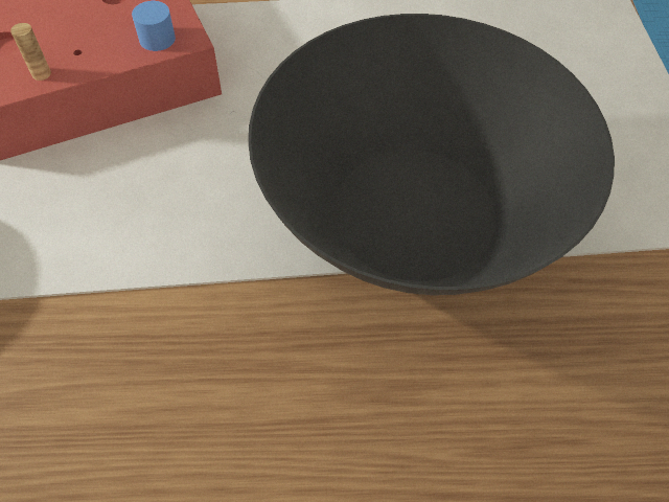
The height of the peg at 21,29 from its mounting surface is 1.3 inches.
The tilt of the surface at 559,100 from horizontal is 64 degrees.
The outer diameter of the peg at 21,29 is 0.5 inches.
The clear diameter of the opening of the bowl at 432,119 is 7.4 inches.
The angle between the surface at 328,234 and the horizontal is 52 degrees.
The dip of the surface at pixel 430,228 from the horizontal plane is 0 degrees.
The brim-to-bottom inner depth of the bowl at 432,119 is 2.8 inches.
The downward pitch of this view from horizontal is 57 degrees.
